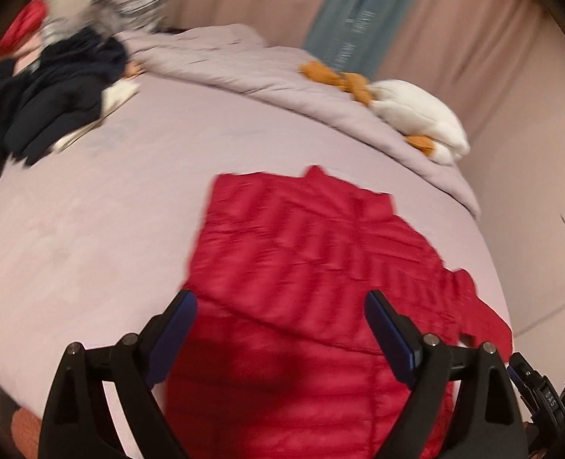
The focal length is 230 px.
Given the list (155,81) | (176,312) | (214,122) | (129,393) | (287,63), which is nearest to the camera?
(129,393)

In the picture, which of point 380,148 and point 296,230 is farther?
point 380,148

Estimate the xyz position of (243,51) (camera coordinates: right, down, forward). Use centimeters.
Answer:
(-16.7, -75.8, 75.0)

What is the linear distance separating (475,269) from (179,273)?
72.4 cm

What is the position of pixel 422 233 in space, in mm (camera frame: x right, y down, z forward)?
(330, 9, 467)

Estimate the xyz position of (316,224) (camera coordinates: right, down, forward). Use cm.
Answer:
(4.3, -0.7, 29.2)

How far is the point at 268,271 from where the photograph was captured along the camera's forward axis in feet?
0.759

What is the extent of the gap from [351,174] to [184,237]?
1.276 ft

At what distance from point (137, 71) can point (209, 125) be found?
1.363 feet

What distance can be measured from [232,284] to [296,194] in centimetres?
16.2

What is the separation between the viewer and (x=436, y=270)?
0.332 meters

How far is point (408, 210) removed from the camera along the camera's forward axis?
504mm

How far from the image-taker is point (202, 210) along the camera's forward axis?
0.974 feet

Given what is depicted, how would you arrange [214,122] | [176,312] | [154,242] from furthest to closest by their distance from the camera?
1. [214,122]
2. [154,242]
3. [176,312]

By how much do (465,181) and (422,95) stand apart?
428 mm

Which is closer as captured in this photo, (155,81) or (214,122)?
(214,122)

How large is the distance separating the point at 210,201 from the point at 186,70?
545mm

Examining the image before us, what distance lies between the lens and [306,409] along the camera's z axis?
0.168 metres

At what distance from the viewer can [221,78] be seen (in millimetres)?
540

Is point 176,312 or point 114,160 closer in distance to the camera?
point 176,312

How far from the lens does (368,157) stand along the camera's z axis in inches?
23.65

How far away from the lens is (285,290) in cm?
22.5

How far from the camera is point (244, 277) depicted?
0.716 feet
